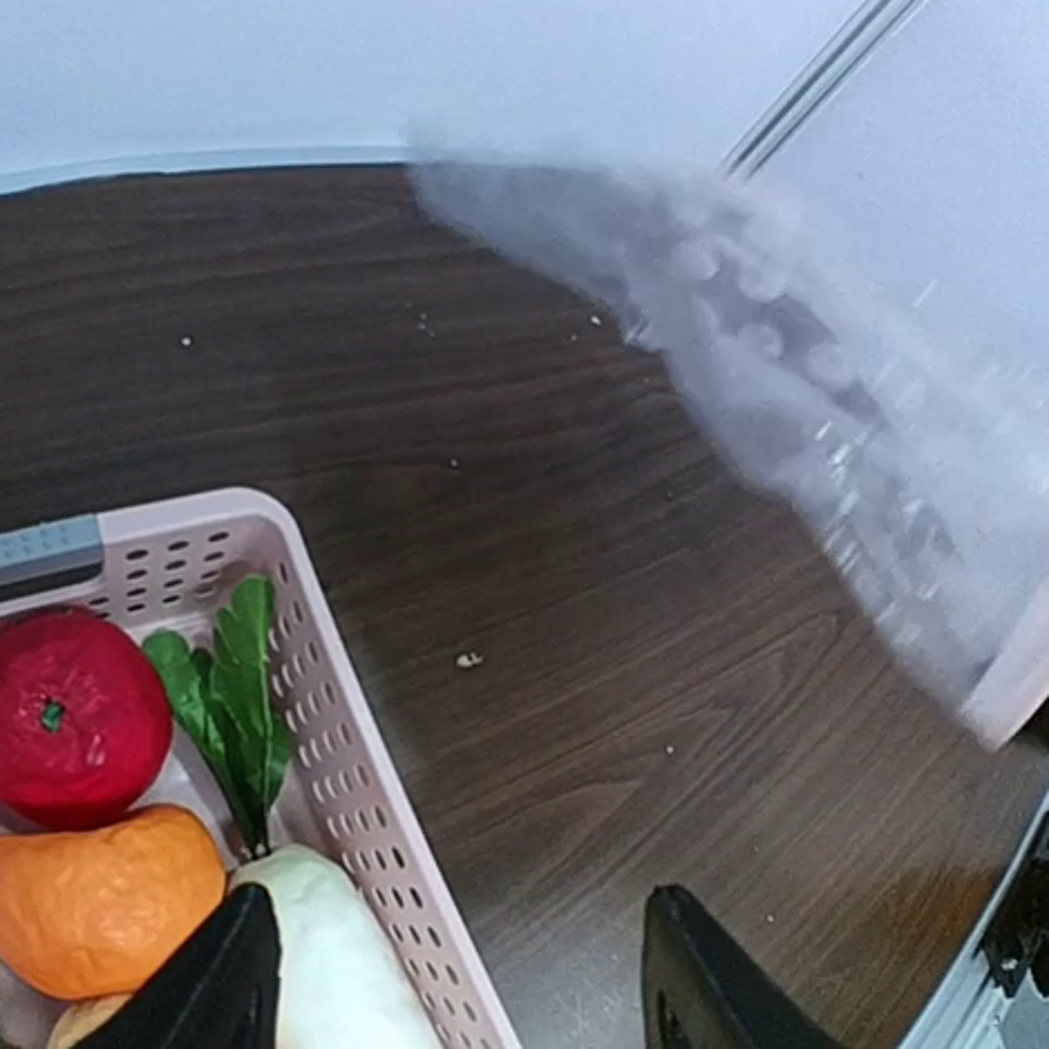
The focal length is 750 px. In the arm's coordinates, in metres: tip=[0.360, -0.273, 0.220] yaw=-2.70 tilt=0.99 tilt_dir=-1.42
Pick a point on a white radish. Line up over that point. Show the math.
White radish: at (347, 994)
Going straight down, the gripper lands at: (242, 909)
Offset right in the picture ~ 0.028 m
Offset up in the picture ~ -0.027 m
Picture right, in the arm's axes = (cos(yaw), sin(yaw)) = (cos(-2.70), sin(-2.70)) = (-0.904, -0.427)
Picture up, in the arm's axes = (-sin(yaw), cos(yaw)) = (0.427, -0.904)
Move = offset right * picture right + offset up * picture up = 0.028 * (-0.904, -0.427) + (-0.027) * (0.427, -0.904) = (-0.037, 0.012) m
Goal = tip + move = (0.360, -0.273) + (-0.037, 0.012) = (0.323, -0.261) m
Distance to move = sqrt((-0.037)**2 + 0.012**2) = 0.039 m
Already lined up (within 0.02 m)? 0.039 >= 0.02, so no
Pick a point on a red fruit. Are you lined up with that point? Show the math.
Red fruit: at (68, 723)
Going straight down, the gripper lands at: (242, 909)
Offset right in the picture ~ -0.070 m
Offset up in the picture ~ 0.050 m
Picture right, in the arm's axes = (cos(yaw), sin(yaw)) = (cos(-2.70), sin(-2.70)) = (-0.904, -0.427)
Picture up, in the arm's axes = (-sin(yaw), cos(yaw)) = (0.427, -0.904)
Move = offset right * picture right + offset up * picture up = -0.070 * (-0.904, -0.427) + 0.050 * (0.427, -0.904) = (0.085, -0.015) m
Goal = tip + move = (0.360, -0.273) + (0.085, -0.015) = (0.445, -0.288) m
Distance to move = sqrt(0.085**2 + (-0.015)**2) = 0.086 m
Lined up (within 0.02 m)? 0.086 >= 0.02, so no
